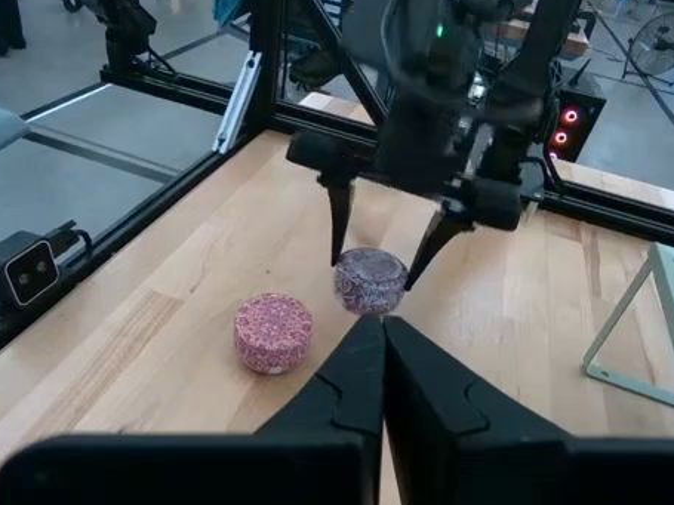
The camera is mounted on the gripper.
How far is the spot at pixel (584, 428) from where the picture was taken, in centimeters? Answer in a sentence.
The camera sees the spot at pixel (584, 428) at a depth of 39.0 cm.
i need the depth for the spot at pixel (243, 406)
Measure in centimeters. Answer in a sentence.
In camera coordinates, the spot at pixel (243, 406) has a depth of 36.1 cm.
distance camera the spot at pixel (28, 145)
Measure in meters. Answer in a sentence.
Along the camera's viewing axis, the spot at pixel (28, 145) is 2.039 m out.
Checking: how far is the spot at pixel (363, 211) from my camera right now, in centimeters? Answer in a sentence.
The z-distance from the camera to the spot at pixel (363, 211) is 59.4 cm.
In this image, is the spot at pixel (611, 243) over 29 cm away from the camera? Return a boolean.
True
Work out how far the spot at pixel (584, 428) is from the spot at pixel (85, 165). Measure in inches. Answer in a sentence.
The Euclidean distance from the spot at pixel (584, 428) to the spot at pixel (85, 165) measures 81.7 in.
